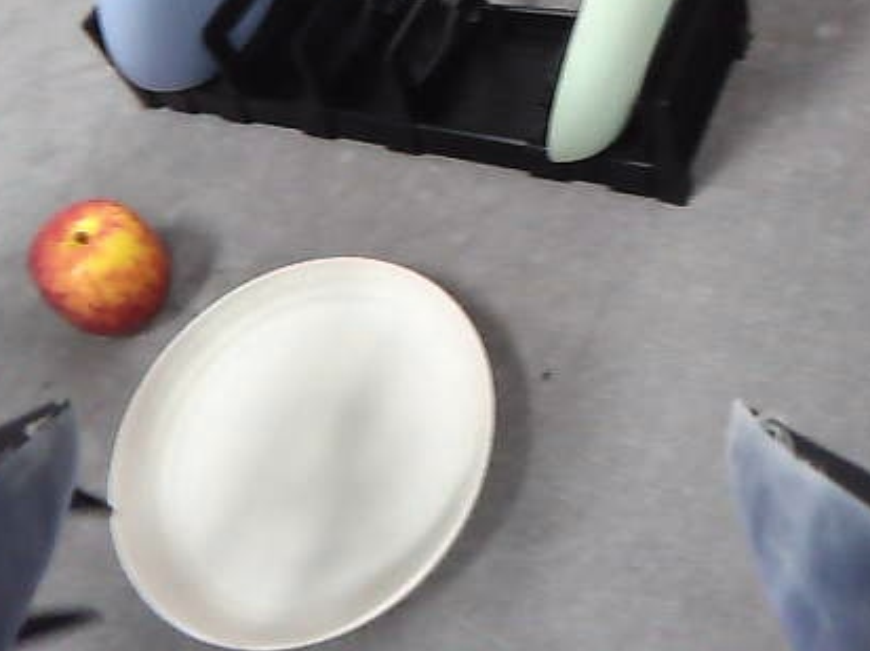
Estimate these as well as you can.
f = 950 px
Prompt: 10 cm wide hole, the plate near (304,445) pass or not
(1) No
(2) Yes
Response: 1

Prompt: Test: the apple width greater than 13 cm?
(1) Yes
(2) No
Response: 2

